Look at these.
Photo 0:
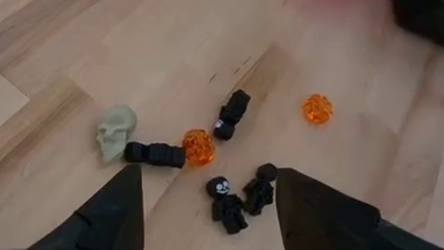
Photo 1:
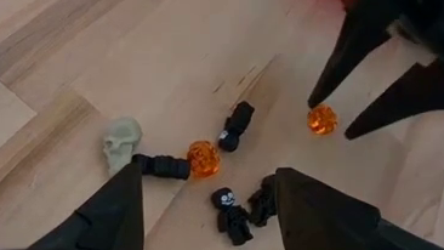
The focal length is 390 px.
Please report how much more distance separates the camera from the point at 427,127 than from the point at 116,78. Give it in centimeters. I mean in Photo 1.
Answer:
roughly 12.3 cm
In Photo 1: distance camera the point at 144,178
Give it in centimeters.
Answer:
roughly 23.3 cm
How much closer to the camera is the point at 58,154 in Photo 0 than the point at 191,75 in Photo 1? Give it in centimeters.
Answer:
6.4 cm
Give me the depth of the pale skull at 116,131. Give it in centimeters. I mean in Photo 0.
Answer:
roughly 21.5 cm
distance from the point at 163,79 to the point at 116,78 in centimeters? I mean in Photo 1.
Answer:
roughly 3.2 cm
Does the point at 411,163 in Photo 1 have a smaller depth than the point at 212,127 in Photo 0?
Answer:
no
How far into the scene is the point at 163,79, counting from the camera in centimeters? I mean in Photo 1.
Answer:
roughly 26.5 cm
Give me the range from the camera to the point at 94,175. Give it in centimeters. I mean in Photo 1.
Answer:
roughly 22.1 cm
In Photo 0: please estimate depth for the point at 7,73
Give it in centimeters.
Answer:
roughly 21.4 cm
